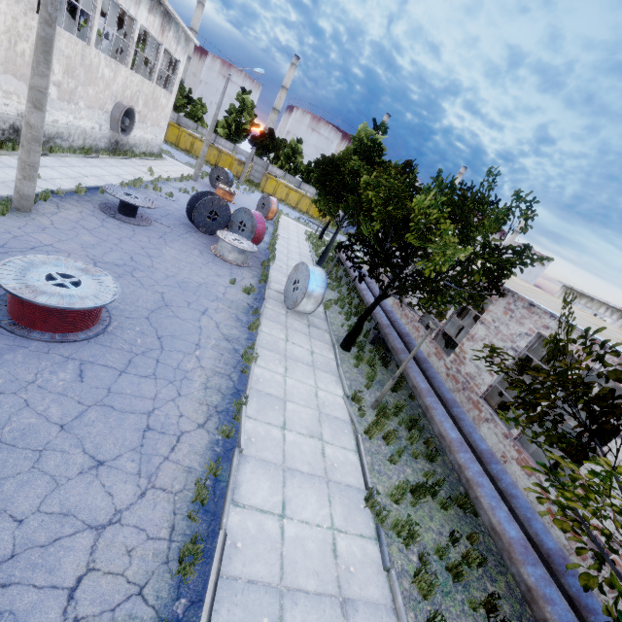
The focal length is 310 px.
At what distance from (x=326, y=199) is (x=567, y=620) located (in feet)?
60.5

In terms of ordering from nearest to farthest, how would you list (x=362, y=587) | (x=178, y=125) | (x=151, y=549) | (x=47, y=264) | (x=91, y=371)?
(x=151, y=549)
(x=362, y=587)
(x=91, y=371)
(x=47, y=264)
(x=178, y=125)

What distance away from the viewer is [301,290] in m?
12.5

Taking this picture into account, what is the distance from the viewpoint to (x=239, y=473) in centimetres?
568

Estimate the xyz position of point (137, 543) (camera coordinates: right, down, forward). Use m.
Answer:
(-2.33, 3.12, 4.17)

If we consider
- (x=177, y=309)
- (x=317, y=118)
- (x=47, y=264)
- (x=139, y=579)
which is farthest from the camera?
(x=317, y=118)

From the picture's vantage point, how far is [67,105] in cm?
1616

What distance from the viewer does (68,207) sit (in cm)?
1167

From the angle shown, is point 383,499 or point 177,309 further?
point 177,309

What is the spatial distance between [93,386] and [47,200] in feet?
31.1

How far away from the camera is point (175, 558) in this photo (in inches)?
167

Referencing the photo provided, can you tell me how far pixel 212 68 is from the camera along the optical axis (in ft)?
225

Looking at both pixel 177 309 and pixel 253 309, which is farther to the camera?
pixel 253 309

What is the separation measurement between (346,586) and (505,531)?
134 inches

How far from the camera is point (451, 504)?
7332 millimetres

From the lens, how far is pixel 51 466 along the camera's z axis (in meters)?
4.46

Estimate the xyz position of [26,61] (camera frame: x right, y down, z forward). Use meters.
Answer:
(-11.89, -10.43, 13.01)

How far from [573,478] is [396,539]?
4128 mm

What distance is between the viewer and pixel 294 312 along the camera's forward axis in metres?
13.3

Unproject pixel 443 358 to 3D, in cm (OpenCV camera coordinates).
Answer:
(613, 218, 1436)

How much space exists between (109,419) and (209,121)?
82918 millimetres

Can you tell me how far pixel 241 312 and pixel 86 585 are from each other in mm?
8092

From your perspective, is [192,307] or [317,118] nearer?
[192,307]
